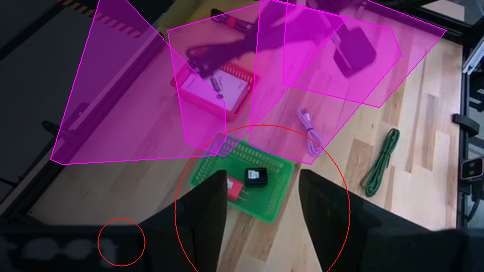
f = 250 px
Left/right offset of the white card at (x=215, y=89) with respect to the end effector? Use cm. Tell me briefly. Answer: From here, 6.9 cm left.
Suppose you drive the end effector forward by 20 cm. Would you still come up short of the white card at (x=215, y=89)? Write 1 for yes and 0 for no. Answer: 1
